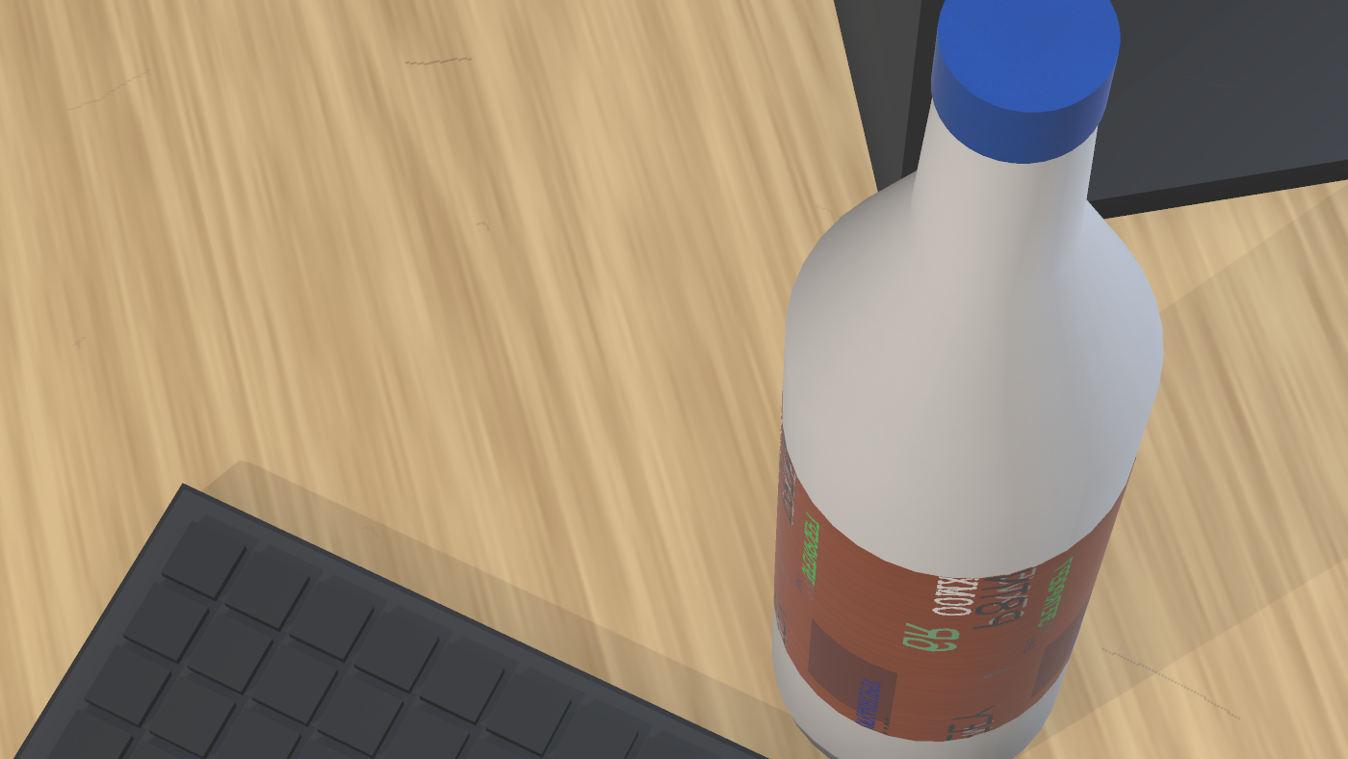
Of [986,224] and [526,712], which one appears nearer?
[986,224]

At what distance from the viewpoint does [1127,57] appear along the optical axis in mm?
802

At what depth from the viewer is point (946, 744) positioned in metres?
0.692

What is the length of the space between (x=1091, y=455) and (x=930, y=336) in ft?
0.155

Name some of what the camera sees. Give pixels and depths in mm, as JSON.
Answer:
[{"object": "bottle", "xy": [962, 406], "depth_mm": 539}]

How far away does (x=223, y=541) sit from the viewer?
739mm

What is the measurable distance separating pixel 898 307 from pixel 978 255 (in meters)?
0.029

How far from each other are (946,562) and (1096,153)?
23.7 centimetres

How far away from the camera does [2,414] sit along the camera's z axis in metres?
0.774

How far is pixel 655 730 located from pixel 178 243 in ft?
0.654

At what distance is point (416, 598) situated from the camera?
735 mm

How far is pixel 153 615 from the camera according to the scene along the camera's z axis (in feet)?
2.399

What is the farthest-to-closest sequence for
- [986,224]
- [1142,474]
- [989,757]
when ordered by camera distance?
1. [1142,474]
2. [989,757]
3. [986,224]

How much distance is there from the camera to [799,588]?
65.0 cm

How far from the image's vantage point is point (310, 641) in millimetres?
728

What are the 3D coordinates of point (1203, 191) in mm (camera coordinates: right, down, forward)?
(146, -52, 789)

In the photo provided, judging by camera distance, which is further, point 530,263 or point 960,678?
point 530,263

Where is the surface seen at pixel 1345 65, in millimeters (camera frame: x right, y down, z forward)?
(188, -88, 799)
